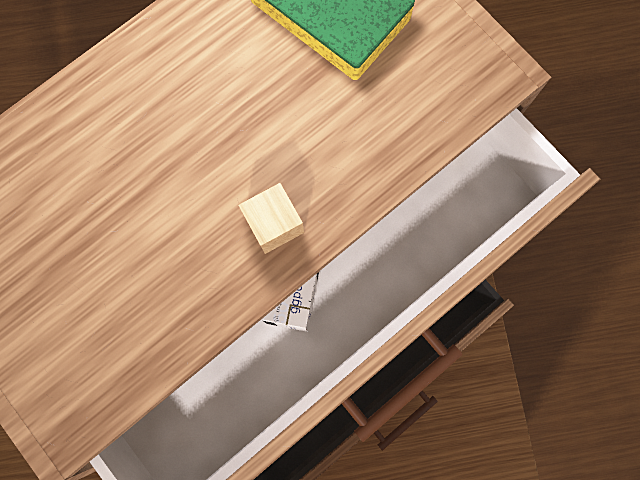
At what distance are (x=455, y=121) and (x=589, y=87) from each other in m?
1.515

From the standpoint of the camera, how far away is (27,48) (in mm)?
1836

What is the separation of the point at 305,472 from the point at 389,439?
4.89 inches

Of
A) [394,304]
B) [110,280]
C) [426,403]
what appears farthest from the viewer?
[426,403]

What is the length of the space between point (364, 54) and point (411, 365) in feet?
1.927

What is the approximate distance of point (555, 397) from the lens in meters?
1.631

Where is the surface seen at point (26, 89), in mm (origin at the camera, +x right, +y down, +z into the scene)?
(-842, -432, 1811)

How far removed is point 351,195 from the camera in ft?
1.533

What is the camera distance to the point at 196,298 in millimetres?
454

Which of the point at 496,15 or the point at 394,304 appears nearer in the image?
the point at 394,304

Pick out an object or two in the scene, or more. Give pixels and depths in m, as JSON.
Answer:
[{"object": "cube", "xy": [272, 218], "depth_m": 0.431}]

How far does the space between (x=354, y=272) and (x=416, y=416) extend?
0.405 m

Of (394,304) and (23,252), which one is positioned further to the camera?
(394,304)

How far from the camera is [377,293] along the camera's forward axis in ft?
1.812

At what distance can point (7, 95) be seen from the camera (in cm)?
180.8

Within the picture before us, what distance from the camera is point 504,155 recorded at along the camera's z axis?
56.7 cm

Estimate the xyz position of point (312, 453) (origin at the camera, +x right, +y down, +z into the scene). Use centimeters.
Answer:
(-1.1, 31.0, 91.8)

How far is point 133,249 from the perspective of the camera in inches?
18.15
